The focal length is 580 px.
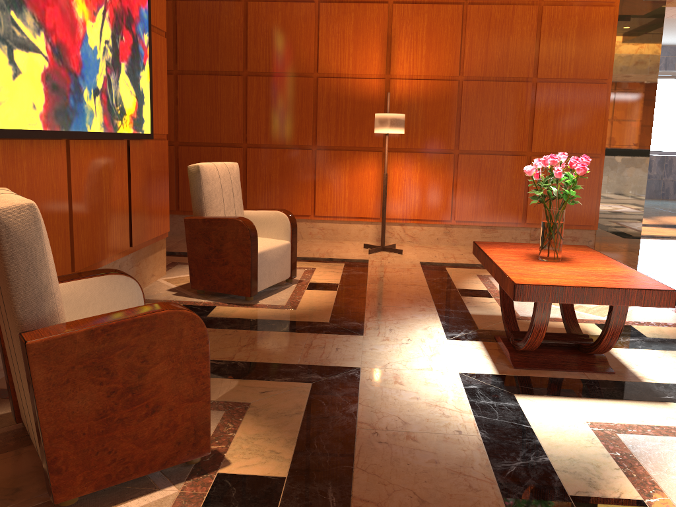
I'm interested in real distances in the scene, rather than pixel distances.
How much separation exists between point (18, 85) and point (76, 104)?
51cm

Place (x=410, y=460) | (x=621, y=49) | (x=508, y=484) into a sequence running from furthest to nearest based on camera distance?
(x=621, y=49) → (x=410, y=460) → (x=508, y=484)

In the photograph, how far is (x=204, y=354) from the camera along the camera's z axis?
2.01 metres

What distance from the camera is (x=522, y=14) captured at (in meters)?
6.28

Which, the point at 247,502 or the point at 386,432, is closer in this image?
the point at 247,502

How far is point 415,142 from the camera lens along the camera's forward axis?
6.56 m

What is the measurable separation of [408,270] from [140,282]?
7.61 ft

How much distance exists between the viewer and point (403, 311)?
4.04 meters

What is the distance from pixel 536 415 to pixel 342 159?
4.48 m

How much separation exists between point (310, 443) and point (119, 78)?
2621 mm

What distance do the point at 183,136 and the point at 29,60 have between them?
4.01 metres

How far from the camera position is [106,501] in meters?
1.87

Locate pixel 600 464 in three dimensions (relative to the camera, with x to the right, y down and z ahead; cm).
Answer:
(97, 87, 217)

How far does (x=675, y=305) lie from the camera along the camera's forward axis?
265cm

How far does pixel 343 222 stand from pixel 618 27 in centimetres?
365

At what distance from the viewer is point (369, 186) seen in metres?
6.67

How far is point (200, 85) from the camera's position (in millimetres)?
6625

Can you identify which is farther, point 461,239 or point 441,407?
point 461,239

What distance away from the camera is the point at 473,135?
256 inches

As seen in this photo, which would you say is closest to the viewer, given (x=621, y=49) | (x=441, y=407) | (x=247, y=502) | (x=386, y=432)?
(x=247, y=502)

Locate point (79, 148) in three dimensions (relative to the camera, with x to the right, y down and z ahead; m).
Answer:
(-1.48, -0.47, 3.35)

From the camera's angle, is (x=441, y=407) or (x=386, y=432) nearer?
(x=386, y=432)

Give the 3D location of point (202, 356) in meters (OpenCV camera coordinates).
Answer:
(-0.46, 0.43, 2.01)
